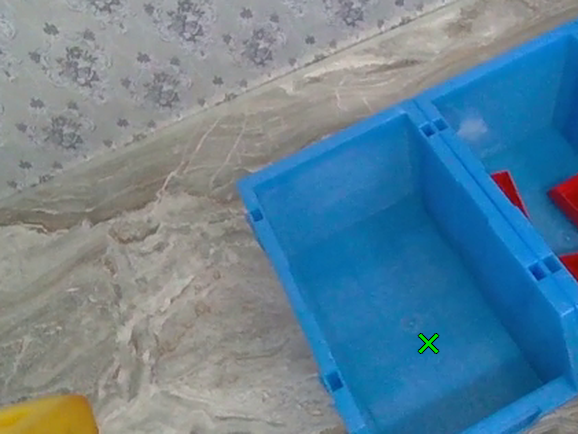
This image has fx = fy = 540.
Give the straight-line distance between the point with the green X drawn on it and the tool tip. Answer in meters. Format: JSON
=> {"estimate_m": 0.351}
